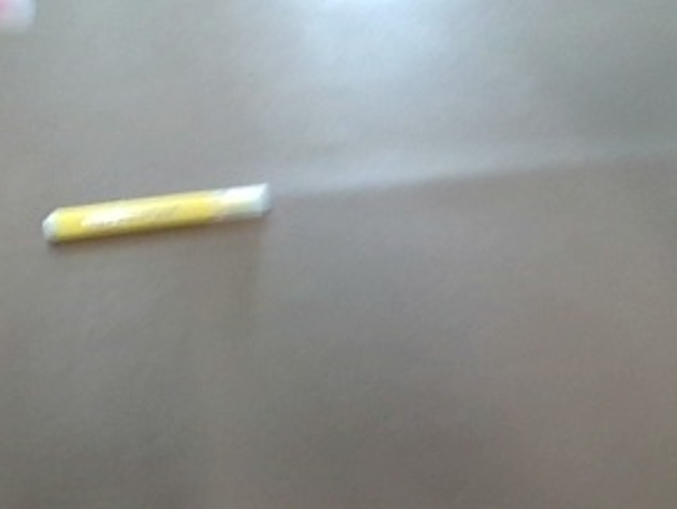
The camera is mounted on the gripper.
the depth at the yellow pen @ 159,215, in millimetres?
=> 559 mm
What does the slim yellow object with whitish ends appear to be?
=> A marker or crayon-like pen
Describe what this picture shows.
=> A yellow marker-like stick with whitish ends lies on a plain grayish-brown surface with a faint crease, and a bit of something pinkish shows in the top-left corner.
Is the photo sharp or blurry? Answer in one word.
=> Blurry
